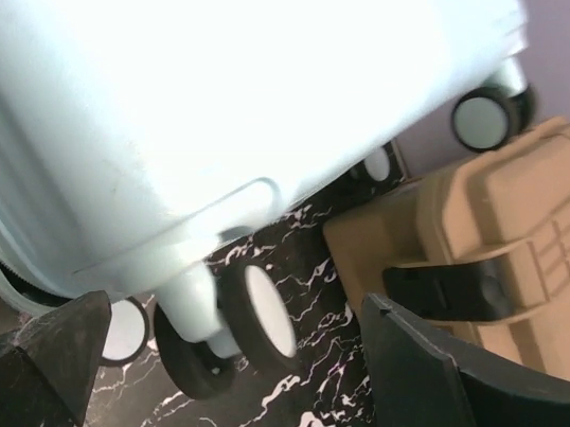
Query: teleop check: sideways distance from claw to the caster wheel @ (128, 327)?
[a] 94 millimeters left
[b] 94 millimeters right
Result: a
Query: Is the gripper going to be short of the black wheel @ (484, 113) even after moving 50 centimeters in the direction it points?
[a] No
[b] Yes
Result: a
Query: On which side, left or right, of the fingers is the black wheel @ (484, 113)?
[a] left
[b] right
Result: b
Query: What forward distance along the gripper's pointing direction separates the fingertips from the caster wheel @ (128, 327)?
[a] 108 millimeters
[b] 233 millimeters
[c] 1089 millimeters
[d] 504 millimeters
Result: a
